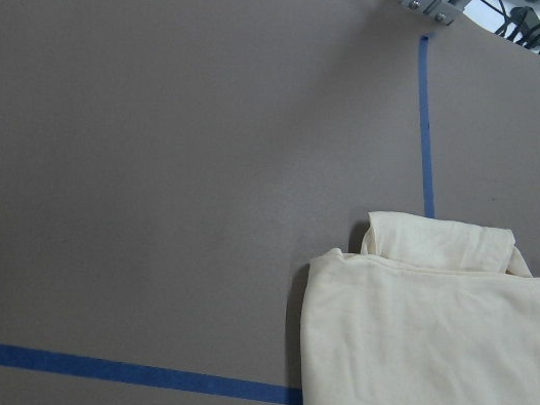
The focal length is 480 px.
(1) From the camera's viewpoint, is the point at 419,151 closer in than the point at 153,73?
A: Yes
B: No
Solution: B: No
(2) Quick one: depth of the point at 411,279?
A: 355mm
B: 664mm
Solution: A: 355mm
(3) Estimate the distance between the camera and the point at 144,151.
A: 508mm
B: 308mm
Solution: B: 308mm
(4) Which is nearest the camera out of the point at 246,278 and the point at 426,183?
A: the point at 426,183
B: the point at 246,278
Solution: B: the point at 246,278
